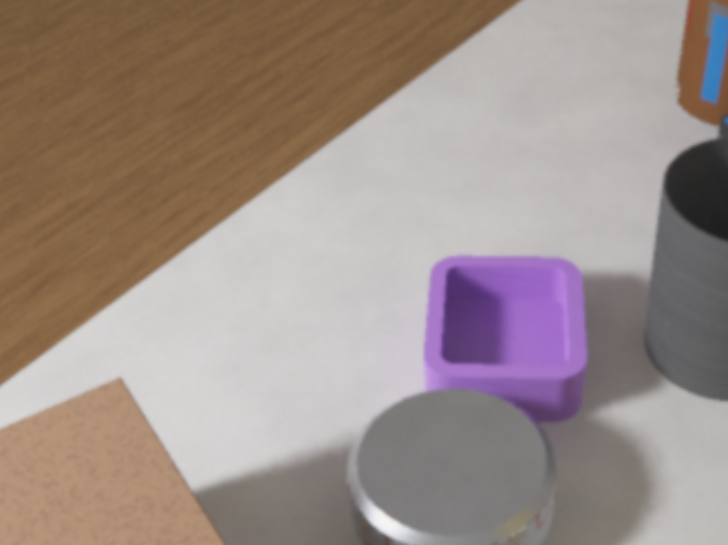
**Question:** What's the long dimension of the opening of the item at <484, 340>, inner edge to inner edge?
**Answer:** Approximately 6.7 cm.

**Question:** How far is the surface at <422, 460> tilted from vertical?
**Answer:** Approximately 90°.

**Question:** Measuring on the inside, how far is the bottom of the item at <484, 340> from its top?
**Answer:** Approximately 2.1 cm.

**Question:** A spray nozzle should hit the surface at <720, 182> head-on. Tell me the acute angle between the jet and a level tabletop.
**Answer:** Approximately 1°.

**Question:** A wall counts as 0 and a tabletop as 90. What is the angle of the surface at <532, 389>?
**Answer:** Approximately 1°.

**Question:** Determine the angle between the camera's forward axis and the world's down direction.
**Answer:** Approximately 49°.

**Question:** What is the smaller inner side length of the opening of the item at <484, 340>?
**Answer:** Approximately 5.8 cm.

